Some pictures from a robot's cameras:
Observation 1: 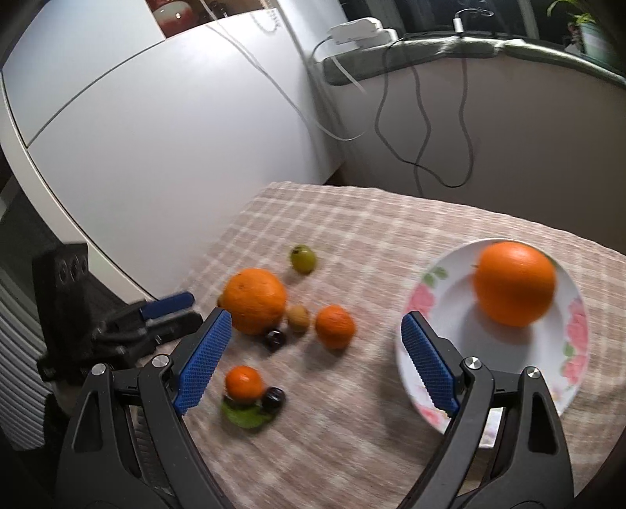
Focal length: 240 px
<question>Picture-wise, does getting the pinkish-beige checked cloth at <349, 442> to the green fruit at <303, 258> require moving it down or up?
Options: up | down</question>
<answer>up</answer>
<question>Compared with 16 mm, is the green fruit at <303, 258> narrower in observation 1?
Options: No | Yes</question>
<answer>No</answer>
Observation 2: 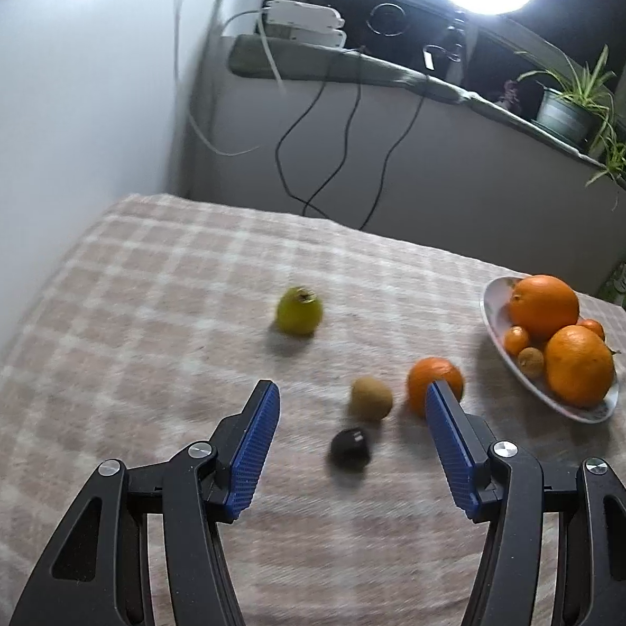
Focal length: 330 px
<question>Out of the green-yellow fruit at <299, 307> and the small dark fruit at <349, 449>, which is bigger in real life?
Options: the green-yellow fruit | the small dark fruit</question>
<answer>the green-yellow fruit</answer>
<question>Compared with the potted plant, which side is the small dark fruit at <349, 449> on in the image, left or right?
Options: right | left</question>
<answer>left</answer>
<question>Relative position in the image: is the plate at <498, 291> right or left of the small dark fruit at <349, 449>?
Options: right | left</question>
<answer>right</answer>
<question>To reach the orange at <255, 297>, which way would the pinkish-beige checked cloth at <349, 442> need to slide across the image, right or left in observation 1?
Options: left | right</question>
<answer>left</answer>
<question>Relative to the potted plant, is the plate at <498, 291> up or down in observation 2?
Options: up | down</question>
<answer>down</answer>
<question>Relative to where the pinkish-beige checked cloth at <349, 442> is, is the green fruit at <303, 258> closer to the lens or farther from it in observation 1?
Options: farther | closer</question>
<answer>farther</answer>
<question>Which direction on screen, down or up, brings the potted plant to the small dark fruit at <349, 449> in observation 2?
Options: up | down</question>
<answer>down</answer>
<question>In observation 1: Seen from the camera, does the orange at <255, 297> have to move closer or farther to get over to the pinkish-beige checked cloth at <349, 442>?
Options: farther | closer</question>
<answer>closer</answer>
